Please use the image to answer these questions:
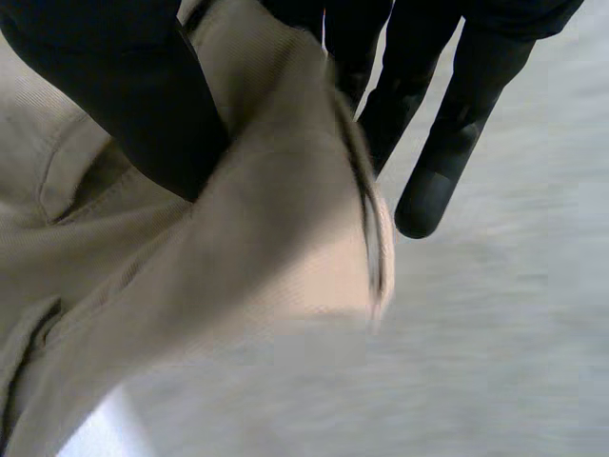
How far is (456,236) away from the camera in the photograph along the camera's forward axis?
0.558 meters

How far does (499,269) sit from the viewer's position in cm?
54.8

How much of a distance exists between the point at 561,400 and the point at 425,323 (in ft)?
0.688

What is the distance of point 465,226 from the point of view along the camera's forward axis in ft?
1.837

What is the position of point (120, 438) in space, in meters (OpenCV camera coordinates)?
(-0.248, 0.292, 0.509)

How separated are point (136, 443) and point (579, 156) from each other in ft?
2.551

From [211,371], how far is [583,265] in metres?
0.564

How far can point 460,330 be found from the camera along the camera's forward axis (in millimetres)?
538

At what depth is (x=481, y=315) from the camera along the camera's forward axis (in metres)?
0.540

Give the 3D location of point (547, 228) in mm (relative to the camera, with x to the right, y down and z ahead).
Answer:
(366, 4, 552)

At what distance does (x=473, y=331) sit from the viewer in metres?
0.536

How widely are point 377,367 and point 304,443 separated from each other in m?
0.143

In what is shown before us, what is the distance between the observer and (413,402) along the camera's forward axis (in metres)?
0.525

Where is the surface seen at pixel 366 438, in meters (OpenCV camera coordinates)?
(0.089, 0.289, 0.504)

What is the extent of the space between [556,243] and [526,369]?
0.188 metres

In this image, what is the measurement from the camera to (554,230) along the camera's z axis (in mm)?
551

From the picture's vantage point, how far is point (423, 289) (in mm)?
549

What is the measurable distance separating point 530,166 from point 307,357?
44.0 centimetres
